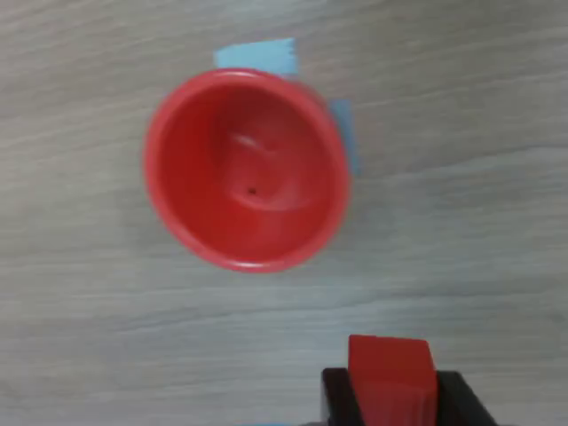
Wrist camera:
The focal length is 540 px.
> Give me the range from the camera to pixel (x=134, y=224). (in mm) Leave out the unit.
348
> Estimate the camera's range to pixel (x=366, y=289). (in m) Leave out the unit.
0.335
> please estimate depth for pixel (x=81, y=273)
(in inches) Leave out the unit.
14.5
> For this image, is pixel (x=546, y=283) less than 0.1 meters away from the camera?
no
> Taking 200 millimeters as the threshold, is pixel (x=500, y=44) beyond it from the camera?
yes
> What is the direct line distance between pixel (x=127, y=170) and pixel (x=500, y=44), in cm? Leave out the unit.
22.2
